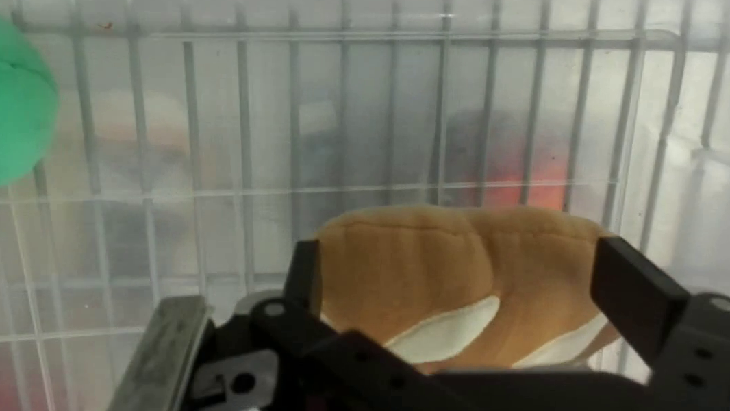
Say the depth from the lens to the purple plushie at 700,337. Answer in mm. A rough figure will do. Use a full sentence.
I don't see the purple plushie anywhere in the frame.
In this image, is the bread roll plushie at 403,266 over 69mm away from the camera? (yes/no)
yes
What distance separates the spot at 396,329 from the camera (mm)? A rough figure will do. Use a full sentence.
The spot at 396,329 appears at a camera distance of 154mm.
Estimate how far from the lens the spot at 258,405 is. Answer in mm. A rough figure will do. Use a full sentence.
Measured from the camera, the spot at 258,405 is 117mm away.
